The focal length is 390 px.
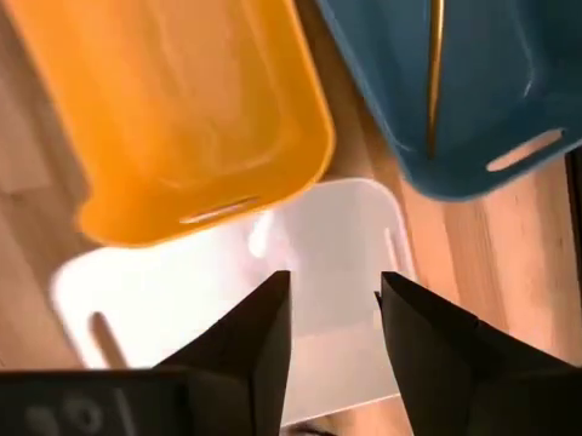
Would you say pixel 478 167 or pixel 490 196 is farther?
pixel 490 196

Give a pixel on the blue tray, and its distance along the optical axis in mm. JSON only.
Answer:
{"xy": [490, 84], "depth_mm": 261}

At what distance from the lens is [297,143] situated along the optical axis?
0.26m

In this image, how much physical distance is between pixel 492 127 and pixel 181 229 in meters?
0.21

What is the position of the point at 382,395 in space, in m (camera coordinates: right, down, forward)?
(0.056, 0.108, 0.236)

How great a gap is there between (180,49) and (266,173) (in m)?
0.10

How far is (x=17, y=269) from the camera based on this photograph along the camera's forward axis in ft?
0.98

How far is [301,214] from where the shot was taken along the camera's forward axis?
0.21 meters

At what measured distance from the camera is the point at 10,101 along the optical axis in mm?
268

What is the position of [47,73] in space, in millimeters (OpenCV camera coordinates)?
(-134, -80, 219)

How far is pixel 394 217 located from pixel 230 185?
11.1 centimetres

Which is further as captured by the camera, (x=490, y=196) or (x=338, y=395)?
(x=490, y=196)

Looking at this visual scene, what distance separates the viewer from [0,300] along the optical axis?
0.31 meters

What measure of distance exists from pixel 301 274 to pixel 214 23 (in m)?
0.17

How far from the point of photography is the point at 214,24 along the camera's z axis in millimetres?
251

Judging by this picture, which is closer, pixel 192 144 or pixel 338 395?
pixel 338 395

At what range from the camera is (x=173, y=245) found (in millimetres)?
214

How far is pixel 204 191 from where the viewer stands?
27.1cm
